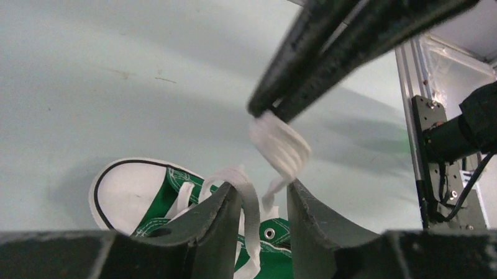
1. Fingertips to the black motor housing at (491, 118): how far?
About 0.352 metres from the black motor housing at (491, 118).
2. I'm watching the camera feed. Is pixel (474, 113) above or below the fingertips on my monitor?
Pixel (474, 113) appears above the fingertips in the image.
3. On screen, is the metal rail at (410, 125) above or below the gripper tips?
In the photo, the metal rail at (410, 125) is above the gripper tips.
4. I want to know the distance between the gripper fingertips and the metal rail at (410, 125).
The metal rail at (410, 125) is 0.406 metres away.
